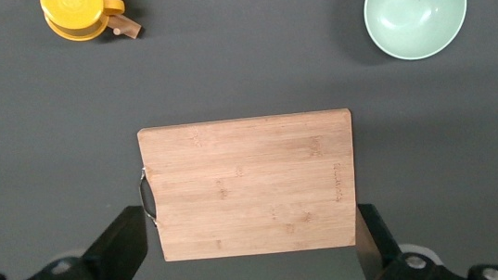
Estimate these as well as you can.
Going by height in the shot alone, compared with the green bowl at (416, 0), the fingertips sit lower.
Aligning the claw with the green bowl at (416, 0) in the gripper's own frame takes 21.1 cm to the right and 16.1 cm up.
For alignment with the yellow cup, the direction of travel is left.
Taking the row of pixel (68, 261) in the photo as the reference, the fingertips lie above it.
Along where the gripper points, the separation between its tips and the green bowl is 35.7 cm.
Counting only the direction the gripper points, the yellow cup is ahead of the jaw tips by 26.7 cm.
